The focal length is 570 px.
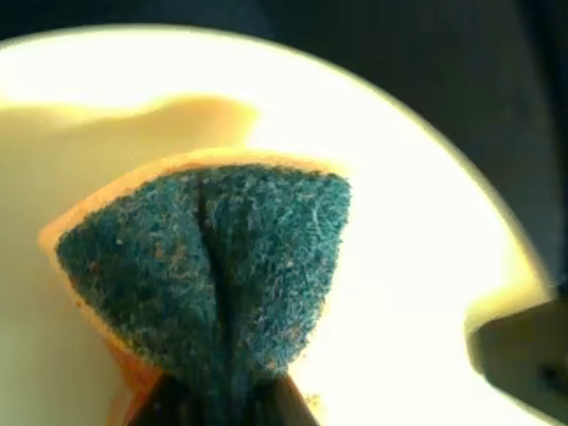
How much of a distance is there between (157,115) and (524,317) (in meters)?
0.091

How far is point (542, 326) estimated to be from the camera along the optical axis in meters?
0.127

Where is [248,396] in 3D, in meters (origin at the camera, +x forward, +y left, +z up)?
(0.084, 0.005, -0.027)

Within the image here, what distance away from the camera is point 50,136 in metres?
0.109

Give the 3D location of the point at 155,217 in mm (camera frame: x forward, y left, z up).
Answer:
(92, 21, -1)

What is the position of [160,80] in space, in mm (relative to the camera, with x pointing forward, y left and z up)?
(118, 26, 28)

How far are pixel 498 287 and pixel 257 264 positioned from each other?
104 millimetres

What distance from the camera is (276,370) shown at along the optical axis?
0.281 ft

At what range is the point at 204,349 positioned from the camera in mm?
86

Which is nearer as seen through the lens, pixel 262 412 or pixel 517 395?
pixel 262 412

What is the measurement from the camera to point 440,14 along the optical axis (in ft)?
0.605

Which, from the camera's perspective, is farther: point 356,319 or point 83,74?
point 356,319

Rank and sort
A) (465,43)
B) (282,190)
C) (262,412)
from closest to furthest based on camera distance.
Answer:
(262,412), (282,190), (465,43)

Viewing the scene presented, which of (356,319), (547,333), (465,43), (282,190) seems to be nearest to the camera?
(282,190)

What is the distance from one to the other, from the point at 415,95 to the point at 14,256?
0.400 ft

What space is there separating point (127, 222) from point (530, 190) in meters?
0.155

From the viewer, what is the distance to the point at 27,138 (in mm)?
107

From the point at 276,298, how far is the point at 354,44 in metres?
0.095

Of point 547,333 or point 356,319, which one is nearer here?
point 547,333

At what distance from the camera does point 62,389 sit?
10.8 cm

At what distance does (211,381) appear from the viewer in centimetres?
8.5

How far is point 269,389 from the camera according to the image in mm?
80
